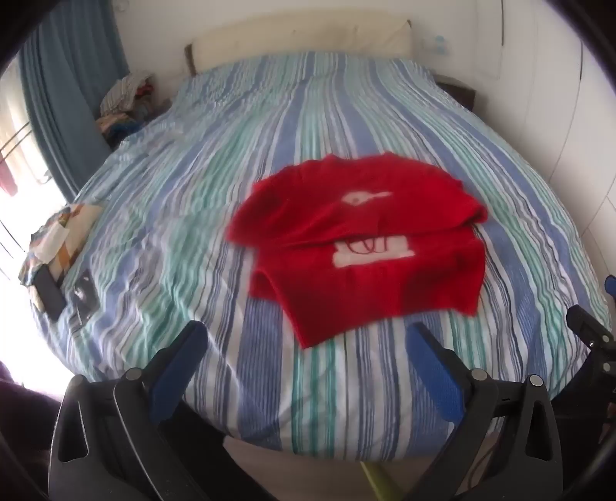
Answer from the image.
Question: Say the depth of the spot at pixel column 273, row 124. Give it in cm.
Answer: It's about 67.9cm away.

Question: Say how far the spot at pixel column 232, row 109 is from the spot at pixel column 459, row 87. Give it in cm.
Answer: My estimate is 147.5cm.

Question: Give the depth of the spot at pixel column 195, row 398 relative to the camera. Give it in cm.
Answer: Somewhere near 23.1cm.

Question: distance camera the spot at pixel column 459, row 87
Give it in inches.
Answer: It's about 41.5in away.

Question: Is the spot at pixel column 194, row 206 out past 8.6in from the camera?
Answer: yep

